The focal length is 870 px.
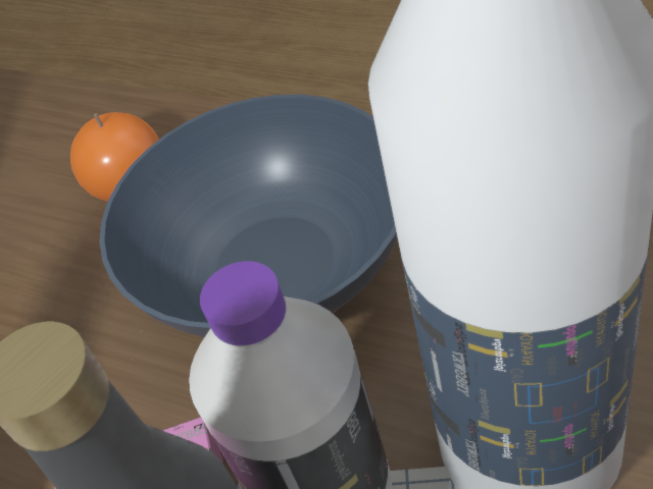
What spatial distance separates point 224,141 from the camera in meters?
0.569

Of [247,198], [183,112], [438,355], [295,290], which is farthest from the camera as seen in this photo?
[183,112]

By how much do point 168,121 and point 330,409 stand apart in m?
0.382

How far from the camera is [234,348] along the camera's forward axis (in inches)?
12.87

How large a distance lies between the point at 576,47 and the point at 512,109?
0.022 meters

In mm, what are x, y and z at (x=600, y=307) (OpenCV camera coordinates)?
(91, 21, 291)

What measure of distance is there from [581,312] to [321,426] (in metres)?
0.110

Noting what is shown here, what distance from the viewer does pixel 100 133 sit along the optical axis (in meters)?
0.575

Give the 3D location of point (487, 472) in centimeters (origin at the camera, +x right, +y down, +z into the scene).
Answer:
(7.0, 9.9, 38.2)

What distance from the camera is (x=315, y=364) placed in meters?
0.336

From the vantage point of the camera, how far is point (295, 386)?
331mm

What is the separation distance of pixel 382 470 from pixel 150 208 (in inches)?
9.22

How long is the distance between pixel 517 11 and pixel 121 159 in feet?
1.293

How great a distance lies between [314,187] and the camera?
1.858ft

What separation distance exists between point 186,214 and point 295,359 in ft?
0.828

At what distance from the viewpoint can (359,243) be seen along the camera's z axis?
53.0 cm

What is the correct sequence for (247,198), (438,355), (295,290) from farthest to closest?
(247,198) > (295,290) > (438,355)

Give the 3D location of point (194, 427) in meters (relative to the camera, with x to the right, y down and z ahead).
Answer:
(-0.068, 0.094, 0.444)

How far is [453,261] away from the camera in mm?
278

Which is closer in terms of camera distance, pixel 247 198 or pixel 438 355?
pixel 438 355

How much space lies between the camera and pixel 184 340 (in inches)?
20.48

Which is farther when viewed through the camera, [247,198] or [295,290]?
[247,198]
